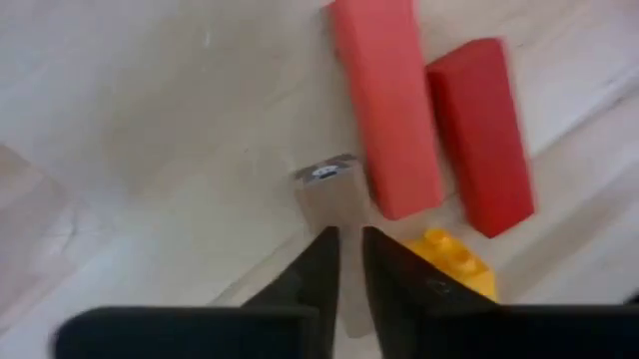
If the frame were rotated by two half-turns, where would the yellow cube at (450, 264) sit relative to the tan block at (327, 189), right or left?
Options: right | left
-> right
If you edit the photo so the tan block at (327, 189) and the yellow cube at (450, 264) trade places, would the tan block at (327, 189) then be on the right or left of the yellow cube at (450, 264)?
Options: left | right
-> right
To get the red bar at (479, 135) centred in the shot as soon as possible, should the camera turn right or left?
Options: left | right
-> right
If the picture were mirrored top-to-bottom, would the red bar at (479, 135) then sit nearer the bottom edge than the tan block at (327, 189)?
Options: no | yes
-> yes
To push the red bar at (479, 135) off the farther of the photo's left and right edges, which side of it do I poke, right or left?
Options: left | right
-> right
